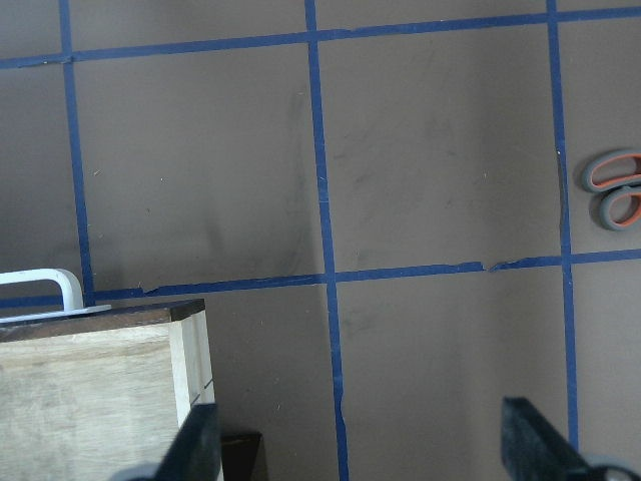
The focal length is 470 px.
1. Give the straight-line distance between the scissors and the tool tip. No need to be exact.
Distance from the fingertips to the scissors: 17 inches.
